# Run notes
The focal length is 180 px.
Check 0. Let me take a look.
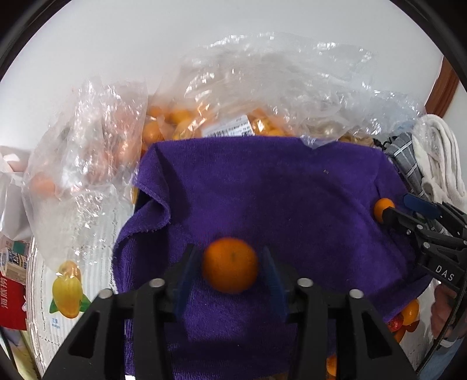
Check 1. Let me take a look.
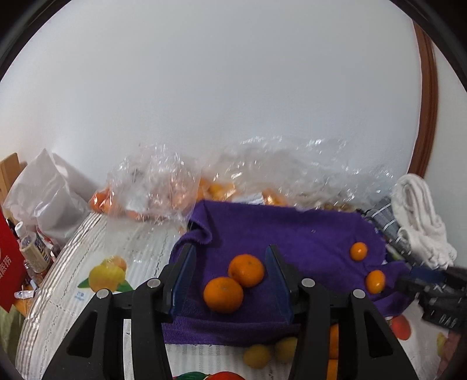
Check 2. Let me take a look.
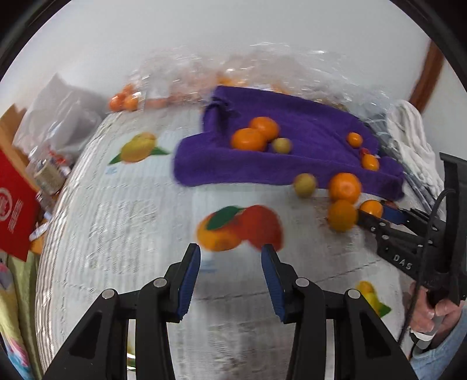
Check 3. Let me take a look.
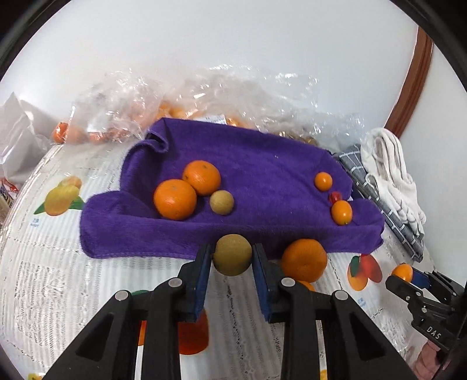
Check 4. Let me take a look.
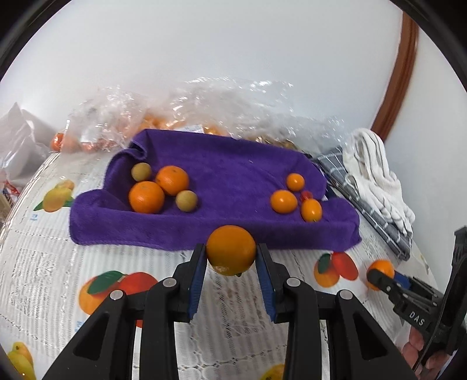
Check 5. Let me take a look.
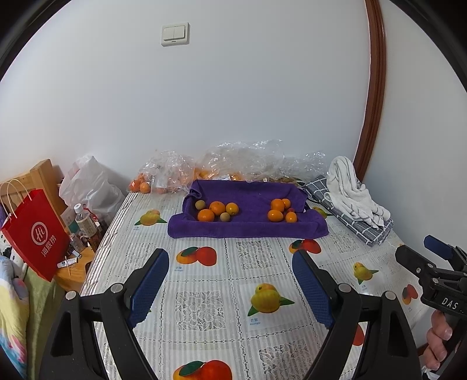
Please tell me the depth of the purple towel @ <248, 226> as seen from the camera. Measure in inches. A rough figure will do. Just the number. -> 16
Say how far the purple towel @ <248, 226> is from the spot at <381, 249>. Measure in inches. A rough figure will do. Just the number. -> 16
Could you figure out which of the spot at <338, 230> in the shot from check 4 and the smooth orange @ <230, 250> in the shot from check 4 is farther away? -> spot at <338, 230> in the shot from check 4
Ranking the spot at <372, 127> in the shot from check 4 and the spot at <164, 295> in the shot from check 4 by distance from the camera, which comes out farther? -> spot at <372, 127> in the shot from check 4
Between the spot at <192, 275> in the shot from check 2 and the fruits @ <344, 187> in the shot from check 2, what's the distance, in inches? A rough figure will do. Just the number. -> 7
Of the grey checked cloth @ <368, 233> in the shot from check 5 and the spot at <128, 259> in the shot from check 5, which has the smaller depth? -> spot at <128, 259> in the shot from check 5
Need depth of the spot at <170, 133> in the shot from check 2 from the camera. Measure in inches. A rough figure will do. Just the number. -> 9
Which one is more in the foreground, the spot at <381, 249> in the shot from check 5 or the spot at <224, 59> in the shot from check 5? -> spot at <381, 249> in the shot from check 5
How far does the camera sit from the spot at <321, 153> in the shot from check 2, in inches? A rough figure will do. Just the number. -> 10
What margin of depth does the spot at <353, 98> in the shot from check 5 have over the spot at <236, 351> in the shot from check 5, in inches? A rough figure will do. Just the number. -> 13
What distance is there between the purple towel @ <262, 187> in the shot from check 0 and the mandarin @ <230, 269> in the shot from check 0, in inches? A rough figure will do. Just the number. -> 4
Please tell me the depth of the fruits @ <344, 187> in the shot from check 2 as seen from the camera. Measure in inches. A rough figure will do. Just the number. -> 7
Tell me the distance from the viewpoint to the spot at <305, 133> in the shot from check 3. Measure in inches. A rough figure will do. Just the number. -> 13
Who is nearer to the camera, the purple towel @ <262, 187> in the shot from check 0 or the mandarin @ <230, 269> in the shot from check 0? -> mandarin
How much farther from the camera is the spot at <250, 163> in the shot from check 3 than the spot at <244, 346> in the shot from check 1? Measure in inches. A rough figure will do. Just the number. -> 5
